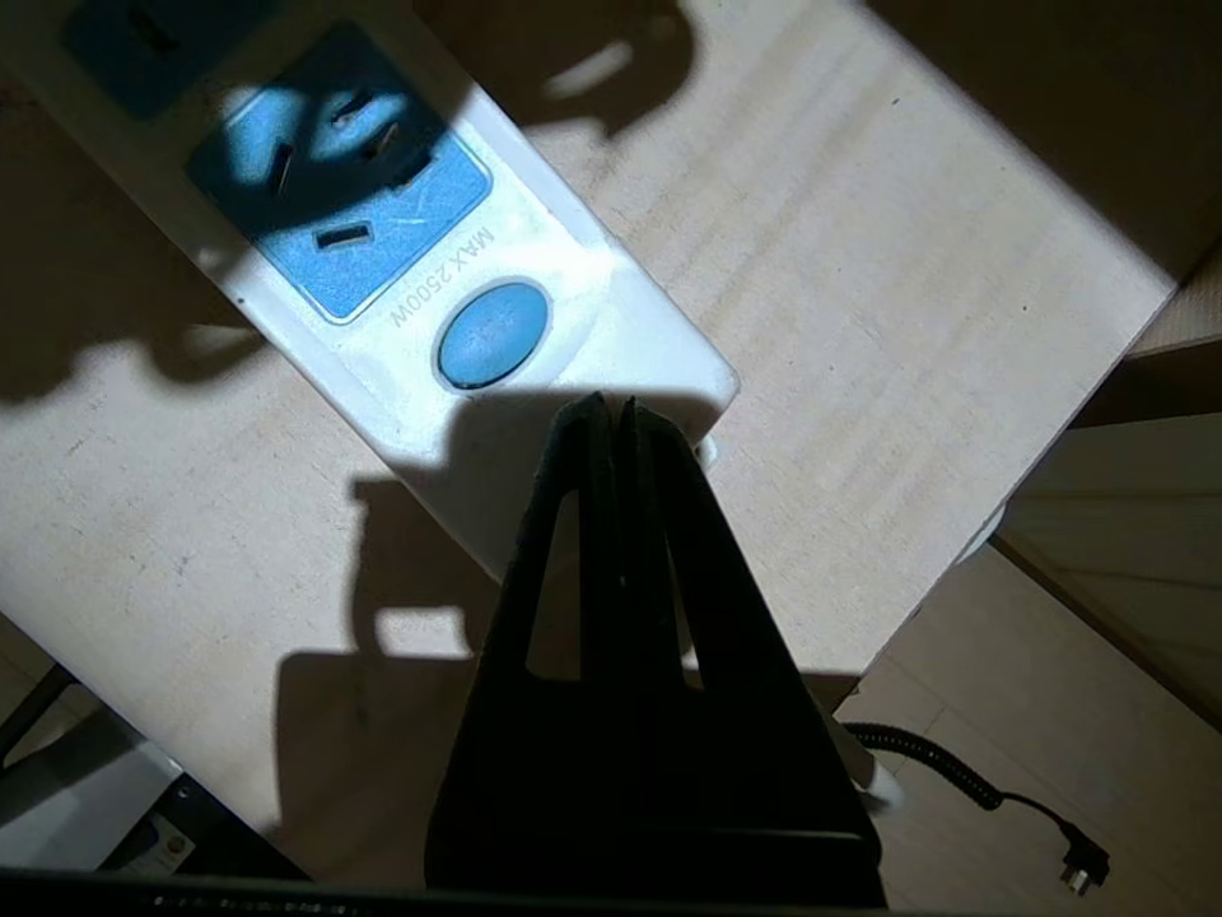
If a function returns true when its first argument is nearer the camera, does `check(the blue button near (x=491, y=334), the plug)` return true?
Yes

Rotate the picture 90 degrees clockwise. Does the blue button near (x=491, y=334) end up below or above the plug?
Above

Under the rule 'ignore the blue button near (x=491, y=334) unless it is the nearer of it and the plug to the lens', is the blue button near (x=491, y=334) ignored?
No

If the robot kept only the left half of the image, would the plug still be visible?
No

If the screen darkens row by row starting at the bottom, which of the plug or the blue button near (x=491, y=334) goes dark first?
The plug

